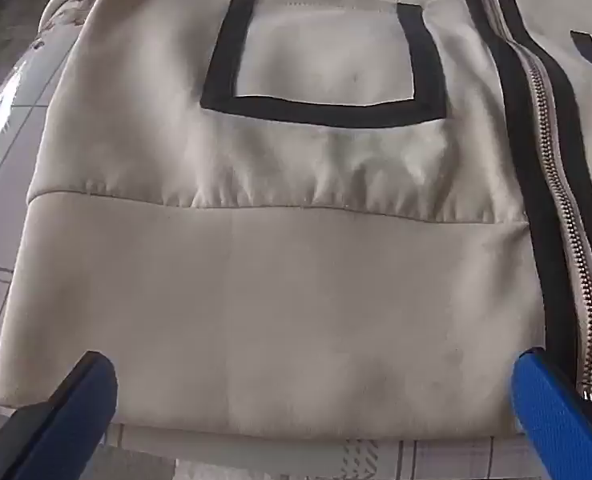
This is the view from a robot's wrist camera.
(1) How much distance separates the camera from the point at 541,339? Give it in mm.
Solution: 146mm or so.
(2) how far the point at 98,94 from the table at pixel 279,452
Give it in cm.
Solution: Straight line: 17cm.
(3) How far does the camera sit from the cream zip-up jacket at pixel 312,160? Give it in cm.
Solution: It's 18cm away.
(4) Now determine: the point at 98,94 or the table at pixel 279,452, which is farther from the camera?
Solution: The point at 98,94 lies farther out.
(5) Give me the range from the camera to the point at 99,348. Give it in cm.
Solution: Around 14cm.
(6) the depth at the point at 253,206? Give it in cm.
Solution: 17cm or so.
